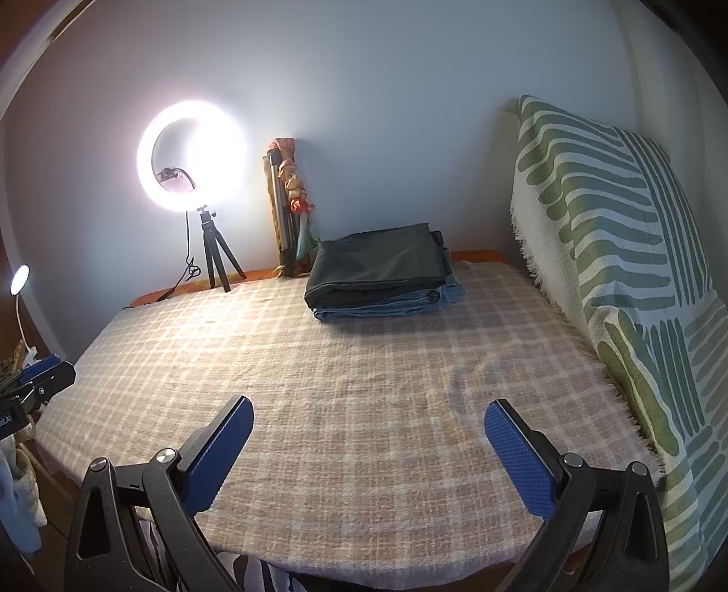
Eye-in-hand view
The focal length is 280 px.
The scene depth at the pink-and-cream checked cloth near <364, 387> is 34.3 centimeters.
Measured from the camera, the farther of the point at <434, 374> and the point at <575, 291> is the point at <575, 291>.
From the lens, the point at <355, 102> is about 46.3 centimeters away.
The range offset of the point at <464, 232> beyond the point at <420, 249> is 16.5 centimeters.
